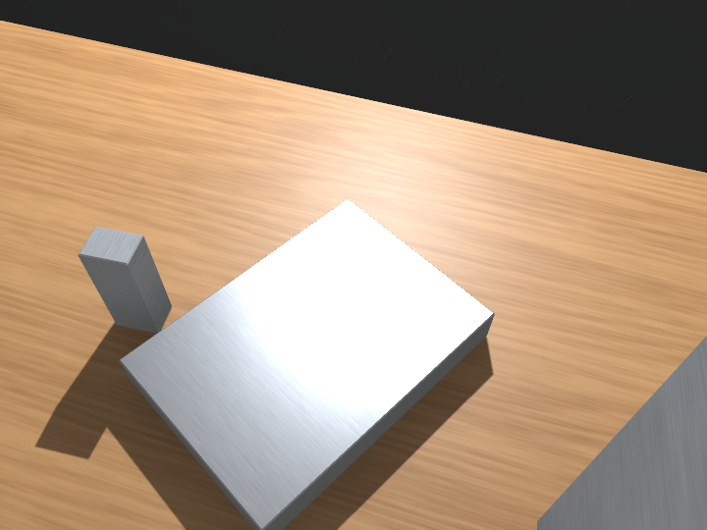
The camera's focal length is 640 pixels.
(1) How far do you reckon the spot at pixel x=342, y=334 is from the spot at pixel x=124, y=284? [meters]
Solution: 0.131 meters
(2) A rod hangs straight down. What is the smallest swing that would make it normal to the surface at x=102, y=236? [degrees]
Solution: 0°
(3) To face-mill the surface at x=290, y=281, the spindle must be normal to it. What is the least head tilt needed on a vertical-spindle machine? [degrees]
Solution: 0°
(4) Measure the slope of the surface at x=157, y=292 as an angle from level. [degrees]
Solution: 90°
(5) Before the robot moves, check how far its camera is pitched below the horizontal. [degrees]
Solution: 54°
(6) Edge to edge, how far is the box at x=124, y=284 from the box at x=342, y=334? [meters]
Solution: 0.016 meters
